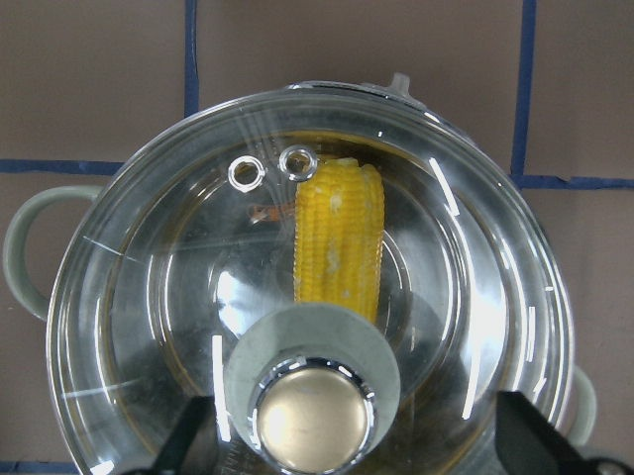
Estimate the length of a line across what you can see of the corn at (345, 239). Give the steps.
Physical span ≈ 4.9 cm
Edge pixels: (295, 236), (381, 242)
Apparent span = sqrt((381 - 295)^2 + (242 - 236)^2) = 86 px
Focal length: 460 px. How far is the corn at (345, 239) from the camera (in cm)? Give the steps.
Distance from the camera = focal length * physical span / apparent span = 460 * 4.9 / 86 = 26.2 cm
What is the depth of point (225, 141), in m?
0.212
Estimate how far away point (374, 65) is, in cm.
33.1
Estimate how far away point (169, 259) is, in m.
0.277
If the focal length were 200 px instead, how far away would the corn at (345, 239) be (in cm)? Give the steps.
Distance from the camera = focal length * physical span / apparent span = 200 * 4.9 / 86 = 11.4 cm
